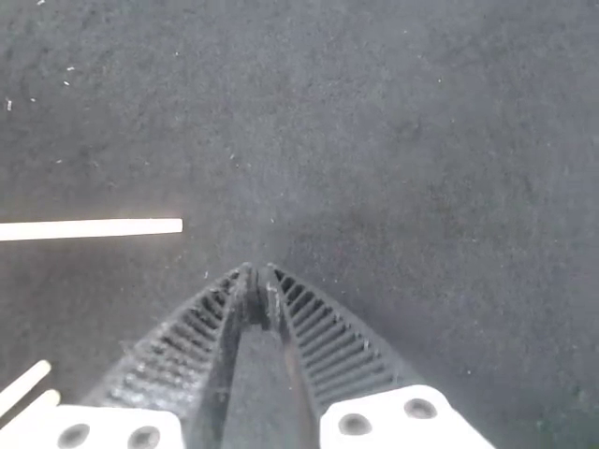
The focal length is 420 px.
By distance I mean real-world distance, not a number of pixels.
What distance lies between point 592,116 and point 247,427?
0.163m

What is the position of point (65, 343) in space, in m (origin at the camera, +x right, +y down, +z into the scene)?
(-0.078, 0.043, 0.146)

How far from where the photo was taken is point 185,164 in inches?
6.00

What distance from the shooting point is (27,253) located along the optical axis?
0.150 m

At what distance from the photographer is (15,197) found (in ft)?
0.499

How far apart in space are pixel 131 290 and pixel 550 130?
0.158 metres

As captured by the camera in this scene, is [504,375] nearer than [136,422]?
No

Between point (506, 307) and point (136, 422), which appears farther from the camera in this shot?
point (506, 307)

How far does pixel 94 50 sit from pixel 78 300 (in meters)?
0.092

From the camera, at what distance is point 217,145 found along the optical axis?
0.153m

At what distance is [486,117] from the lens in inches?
6.02

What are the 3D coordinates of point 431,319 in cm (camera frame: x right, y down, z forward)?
(4.7, 3.4, 14.5)

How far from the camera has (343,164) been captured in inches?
5.97

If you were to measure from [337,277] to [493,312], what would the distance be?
54 millimetres

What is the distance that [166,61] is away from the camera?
0.157m

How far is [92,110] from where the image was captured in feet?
0.510

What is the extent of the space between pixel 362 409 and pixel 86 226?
11.7 cm

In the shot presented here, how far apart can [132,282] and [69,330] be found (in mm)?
26

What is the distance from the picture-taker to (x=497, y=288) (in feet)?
0.479

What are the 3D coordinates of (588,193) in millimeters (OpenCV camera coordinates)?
(103, -9, 149)

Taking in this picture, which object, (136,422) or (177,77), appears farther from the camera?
(177,77)
